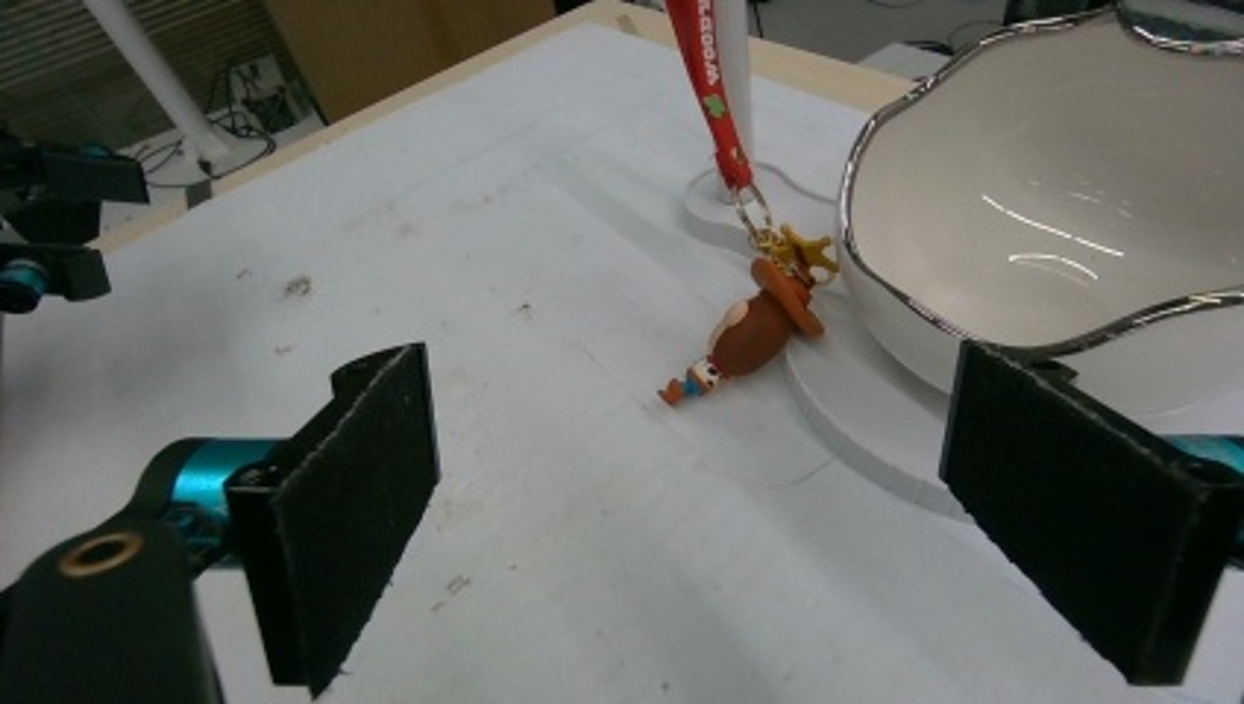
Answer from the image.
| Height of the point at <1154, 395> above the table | 2.1 inches |
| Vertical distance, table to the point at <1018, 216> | 1.7 inches |
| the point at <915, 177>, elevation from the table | 2.5 inches |
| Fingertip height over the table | 4.9 inches |
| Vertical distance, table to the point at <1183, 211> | 2.2 inches |
